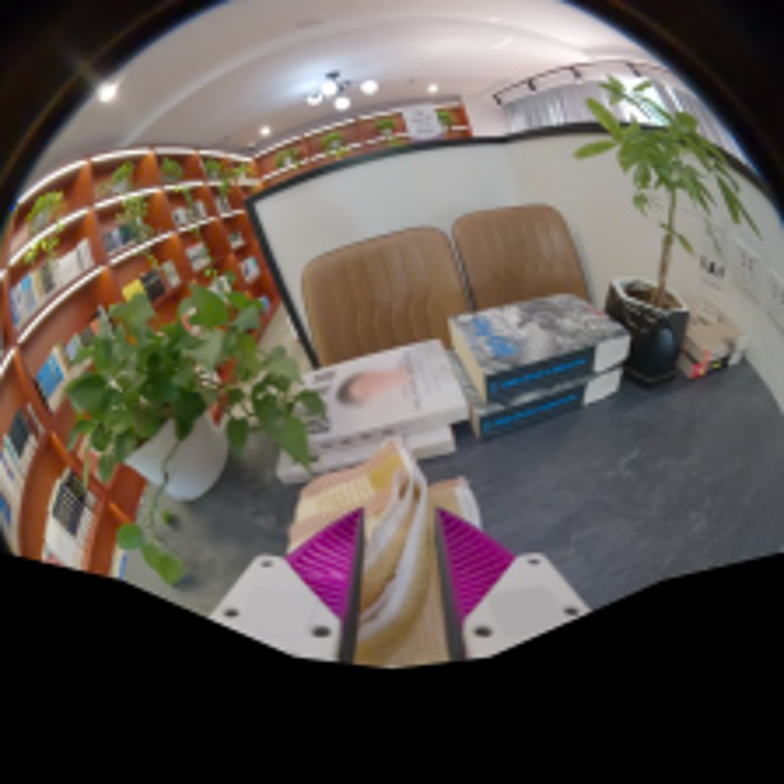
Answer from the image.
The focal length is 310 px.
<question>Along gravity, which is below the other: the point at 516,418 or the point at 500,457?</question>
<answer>the point at 500,457</answer>
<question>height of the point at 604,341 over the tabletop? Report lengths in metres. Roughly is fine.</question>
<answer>0.08 m</answer>
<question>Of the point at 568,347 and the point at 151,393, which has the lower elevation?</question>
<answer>the point at 568,347</answer>
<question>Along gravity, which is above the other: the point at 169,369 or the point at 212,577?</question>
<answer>the point at 169,369</answer>
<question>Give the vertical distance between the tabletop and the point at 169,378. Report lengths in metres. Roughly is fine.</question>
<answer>0.18 m</answer>
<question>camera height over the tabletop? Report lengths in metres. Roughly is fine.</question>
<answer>0.27 m</answer>
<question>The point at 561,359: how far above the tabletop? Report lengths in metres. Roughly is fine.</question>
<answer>0.08 m</answer>
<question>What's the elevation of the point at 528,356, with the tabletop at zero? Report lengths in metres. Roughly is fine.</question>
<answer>0.08 m</answer>
